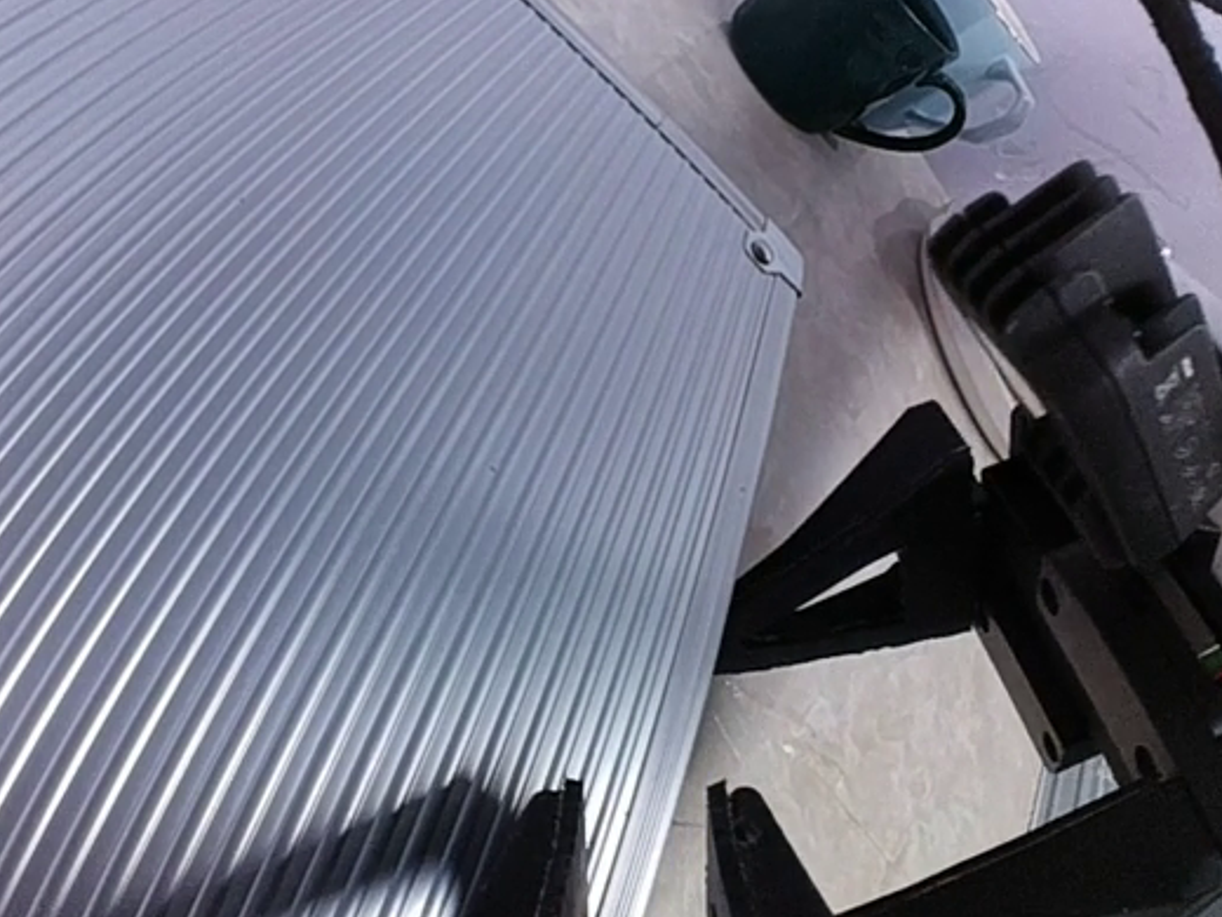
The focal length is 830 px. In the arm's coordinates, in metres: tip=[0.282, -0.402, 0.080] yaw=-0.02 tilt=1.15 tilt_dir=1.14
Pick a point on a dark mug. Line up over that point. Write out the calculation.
Dark mug: pixel (844, 31)
Spot straight below the gripper: (592, 824)
Offset right in the picture: about 0.144 m
Offset up in the picture: about 0.320 m
Picture right, in the arm's axes = (cos(yaw), sin(yaw)) = (cos(-0.02), sin(-0.02)) = (1.000, -0.020)
Picture up, in the arm's axes = (-sin(yaw), cos(yaw)) = (0.020, 1.000)
Move = offset right * picture right + offset up * picture up = 0.144 * (1.000, -0.020) + 0.320 * (0.020, 1.000) = (0.150, 0.317) m
New position = tip + move = (0.282, -0.402) + (0.150, 0.317) = (0.432, -0.085) m
Length of the move = sqrt(0.150^2 + 0.317^2) = 0.351 m
Lined up before moving (within 0.02 m)? 0.351 >= 0.02, so no
